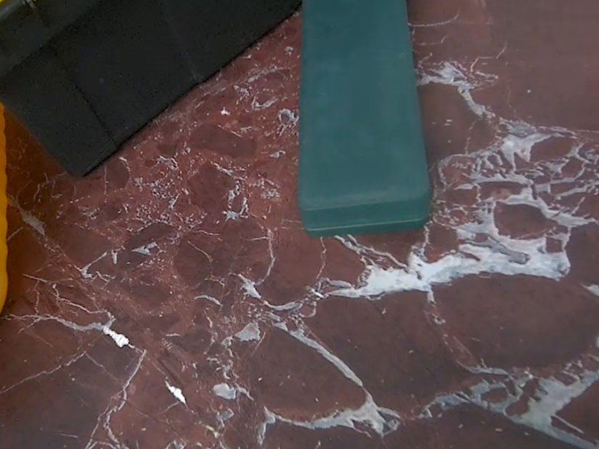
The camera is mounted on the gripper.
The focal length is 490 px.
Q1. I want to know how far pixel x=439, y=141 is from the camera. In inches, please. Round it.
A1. Approximately 12 inches

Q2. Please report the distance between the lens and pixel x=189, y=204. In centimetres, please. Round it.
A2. Approximately 32 centimetres

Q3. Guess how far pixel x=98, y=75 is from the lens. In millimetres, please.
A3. Approximately 306 millimetres

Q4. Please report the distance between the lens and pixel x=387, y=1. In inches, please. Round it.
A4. Approximately 13 inches

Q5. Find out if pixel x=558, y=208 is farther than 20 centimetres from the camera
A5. Yes

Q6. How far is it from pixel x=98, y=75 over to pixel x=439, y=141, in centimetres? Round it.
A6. Approximately 22 centimetres

